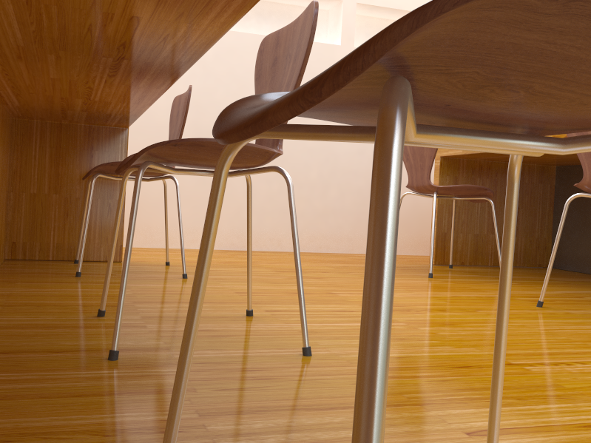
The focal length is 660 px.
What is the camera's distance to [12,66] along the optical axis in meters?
1.44

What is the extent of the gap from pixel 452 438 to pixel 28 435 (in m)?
0.52

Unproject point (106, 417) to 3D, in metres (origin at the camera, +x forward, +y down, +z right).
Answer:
(0.84, 0.25, -0.24)

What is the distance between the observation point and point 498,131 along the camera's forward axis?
0.49 meters

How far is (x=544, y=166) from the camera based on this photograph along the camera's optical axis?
360cm

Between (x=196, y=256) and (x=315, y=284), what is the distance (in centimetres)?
99

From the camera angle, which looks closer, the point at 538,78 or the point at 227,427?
the point at 538,78

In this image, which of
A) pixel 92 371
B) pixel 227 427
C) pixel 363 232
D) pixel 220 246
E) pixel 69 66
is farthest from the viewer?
pixel 363 232

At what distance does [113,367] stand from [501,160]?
280 cm

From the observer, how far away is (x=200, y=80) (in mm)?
3534

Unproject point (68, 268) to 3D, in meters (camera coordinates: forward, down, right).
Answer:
(2.37, 0.17, -0.83)

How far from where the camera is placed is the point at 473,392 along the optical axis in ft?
3.51

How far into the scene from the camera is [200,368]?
3.64 feet

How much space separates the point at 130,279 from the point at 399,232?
84.4 inches

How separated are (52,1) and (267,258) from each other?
239 cm

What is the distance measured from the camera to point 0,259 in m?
2.36

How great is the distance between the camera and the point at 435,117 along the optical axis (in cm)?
44

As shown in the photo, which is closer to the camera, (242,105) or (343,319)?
(242,105)

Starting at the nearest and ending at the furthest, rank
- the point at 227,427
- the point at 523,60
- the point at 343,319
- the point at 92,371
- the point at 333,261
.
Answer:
1. the point at 523,60
2. the point at 227,427
3. the point at 92,371
4. the point at 343,319
5. the point at 333,261

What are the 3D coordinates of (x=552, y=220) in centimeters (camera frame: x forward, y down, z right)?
(363, -1, 140)

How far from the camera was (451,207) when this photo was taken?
342cm

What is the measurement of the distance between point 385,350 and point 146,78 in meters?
1.37

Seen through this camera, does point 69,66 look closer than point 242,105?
No
